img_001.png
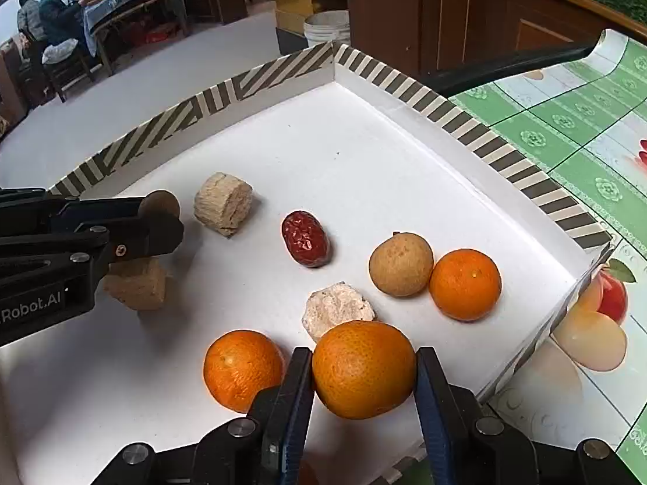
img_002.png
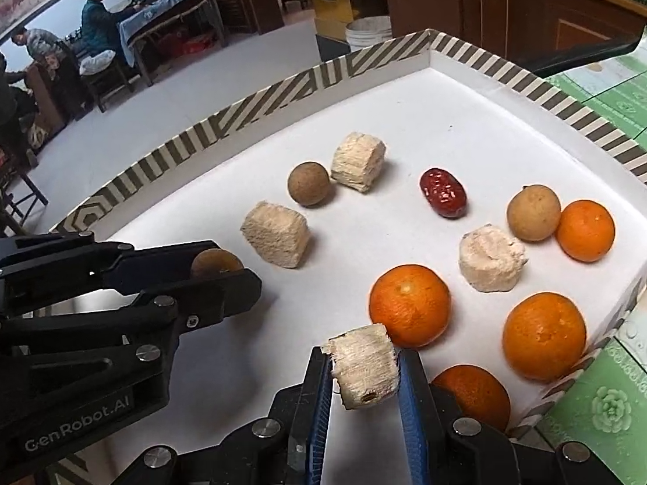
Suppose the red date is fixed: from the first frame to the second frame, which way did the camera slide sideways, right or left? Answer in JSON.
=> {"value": "left"}
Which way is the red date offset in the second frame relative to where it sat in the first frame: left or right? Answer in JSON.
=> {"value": "right"}
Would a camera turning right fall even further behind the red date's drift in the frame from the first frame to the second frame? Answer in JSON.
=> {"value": "no"}
